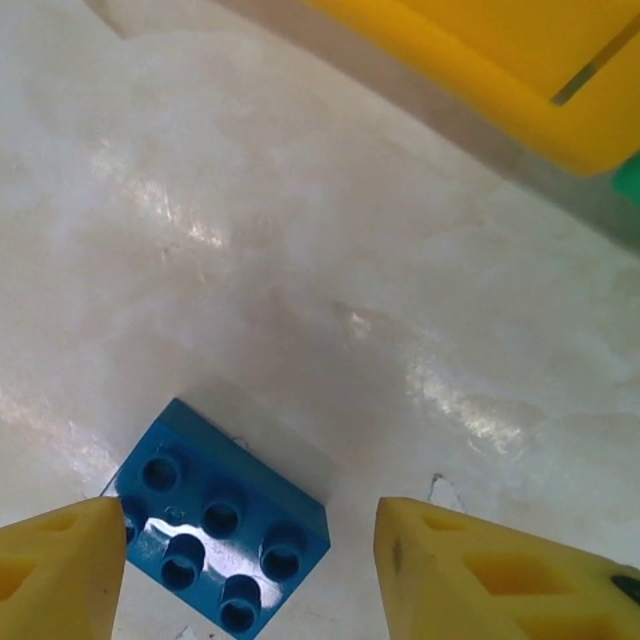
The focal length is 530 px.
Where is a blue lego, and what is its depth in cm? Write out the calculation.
Position in the image: (222, 530)
Opposite edges: (127, 460), (296, 585)
Size in the image = √((296 − 127)² + (585 − 460)²) = 210 px
True size ≈ 4.7 cm
Depth = focal length × true size ÷ size in the image = 530 × 4.7 ÷ 210 = 11.9 cm
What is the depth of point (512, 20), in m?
0.081
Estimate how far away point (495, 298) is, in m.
0.124
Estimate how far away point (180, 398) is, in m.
0.132
